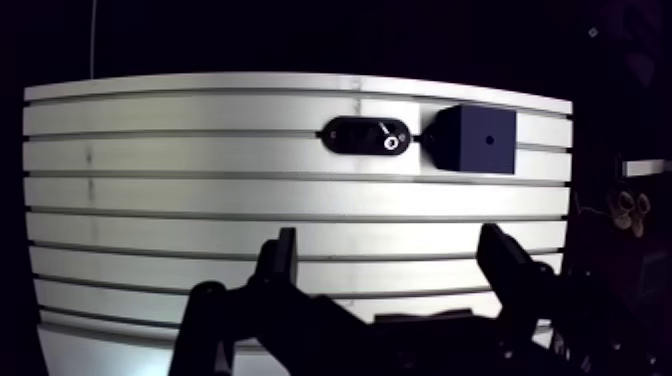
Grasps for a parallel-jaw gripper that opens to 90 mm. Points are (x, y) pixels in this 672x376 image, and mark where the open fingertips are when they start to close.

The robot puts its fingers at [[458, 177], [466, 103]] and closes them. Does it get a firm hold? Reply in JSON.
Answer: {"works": true}

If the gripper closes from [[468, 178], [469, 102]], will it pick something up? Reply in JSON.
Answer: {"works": true}

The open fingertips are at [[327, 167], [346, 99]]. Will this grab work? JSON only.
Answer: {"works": true}

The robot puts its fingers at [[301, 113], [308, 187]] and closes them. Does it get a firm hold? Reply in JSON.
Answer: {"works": false, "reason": "misses"}

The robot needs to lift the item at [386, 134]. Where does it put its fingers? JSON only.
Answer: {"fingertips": [[363, 100], [368, 171]]}

